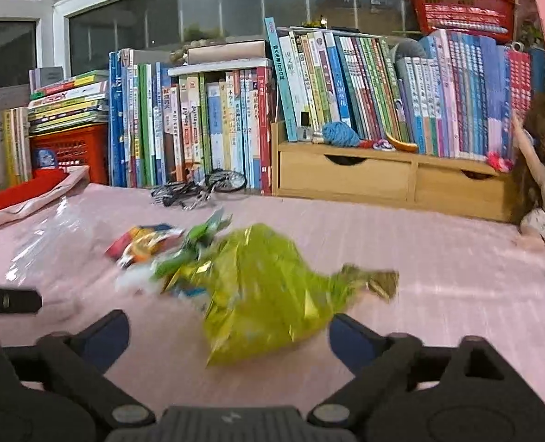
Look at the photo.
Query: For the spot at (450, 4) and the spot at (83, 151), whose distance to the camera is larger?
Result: The spot at (83, 151) is further away.
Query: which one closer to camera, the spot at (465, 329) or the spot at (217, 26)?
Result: Pretty sure it's the spot at (465, 329).
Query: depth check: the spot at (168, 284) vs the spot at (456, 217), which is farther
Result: It would be the spot at (456, 217).
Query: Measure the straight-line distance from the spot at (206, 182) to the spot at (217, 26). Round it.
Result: Roughly 50 cm.
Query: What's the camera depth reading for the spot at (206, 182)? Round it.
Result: Maybe 65 cm.
